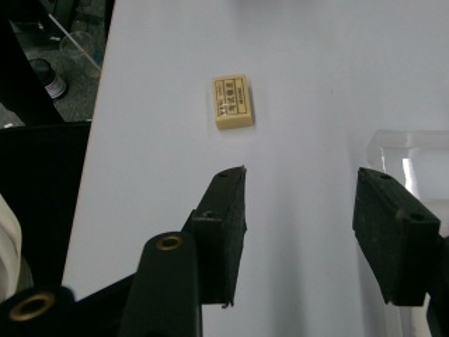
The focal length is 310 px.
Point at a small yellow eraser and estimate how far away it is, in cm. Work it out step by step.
Pixel: (230, 86)
Endpoints: (229, 75), (234, 127)
Size in pixels = sqrt((234 - 229)**2 + (127 - 75)**2) = 52 px
Physical size ~ 3.5 cm
Distance = focal length * physical size / size in pixels = 310 * 3.5 / 52 = 20.9 cm
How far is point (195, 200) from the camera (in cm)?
18.1
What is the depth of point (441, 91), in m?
0.21
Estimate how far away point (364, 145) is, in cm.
19.5
